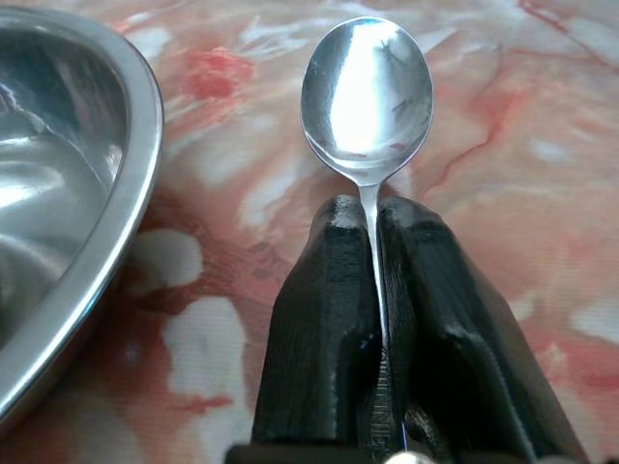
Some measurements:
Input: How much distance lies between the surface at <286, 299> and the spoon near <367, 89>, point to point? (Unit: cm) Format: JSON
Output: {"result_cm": 8.4}
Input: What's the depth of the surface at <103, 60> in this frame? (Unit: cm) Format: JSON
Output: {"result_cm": 10.1}
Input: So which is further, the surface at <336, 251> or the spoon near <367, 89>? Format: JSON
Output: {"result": "spoon near <367, 89>"}
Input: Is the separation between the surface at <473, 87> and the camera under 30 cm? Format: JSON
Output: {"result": true}
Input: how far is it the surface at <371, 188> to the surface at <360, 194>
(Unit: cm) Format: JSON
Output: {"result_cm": 0.4}
